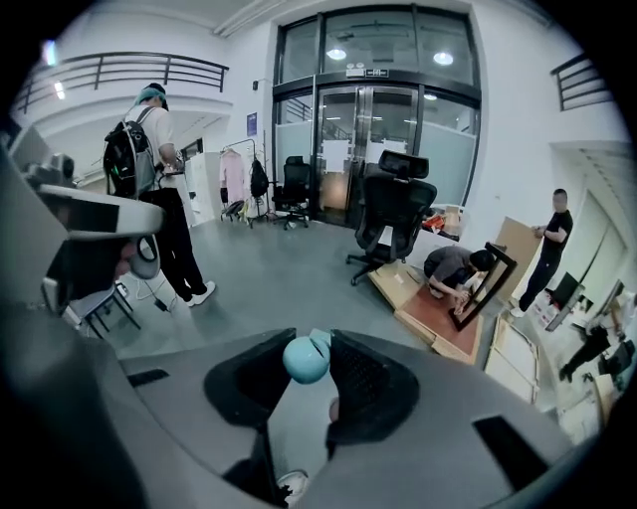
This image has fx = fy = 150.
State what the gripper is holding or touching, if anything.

The gripper is holding a light blue, rounded object between its black fingers.

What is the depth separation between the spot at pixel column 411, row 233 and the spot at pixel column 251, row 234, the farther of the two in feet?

4 ft

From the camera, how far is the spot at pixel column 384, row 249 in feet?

4 ft

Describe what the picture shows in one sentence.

A wide-angle gripper view shows a bright indoor space with glass doors, office chairs and several people, one of whom is crouching over a dark frame on the floor among flat boards.

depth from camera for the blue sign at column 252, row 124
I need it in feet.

7 ft

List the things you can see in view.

In view are people, a backpack, black office chairs, glass doors, a clothes rack, a dark frame, flat boards, railings and a light blue rounded object in a gripper.

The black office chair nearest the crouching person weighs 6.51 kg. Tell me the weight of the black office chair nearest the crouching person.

The chair weighs 6.51 kg.

